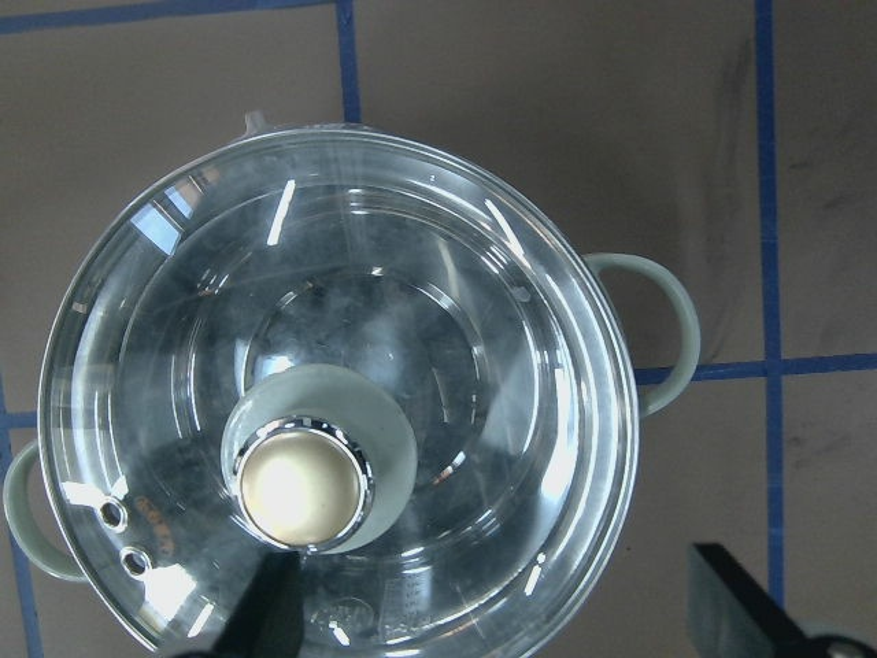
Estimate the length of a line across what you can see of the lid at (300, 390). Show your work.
Real span ≈ 24.1 cm
Opposite edges: (41, 388), (635, 394)
Span in the image = √((635 − 41)² + (394 − 388)²) = 594 px
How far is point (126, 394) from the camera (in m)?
0.281
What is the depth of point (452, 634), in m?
0.276
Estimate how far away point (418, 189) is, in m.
0.261
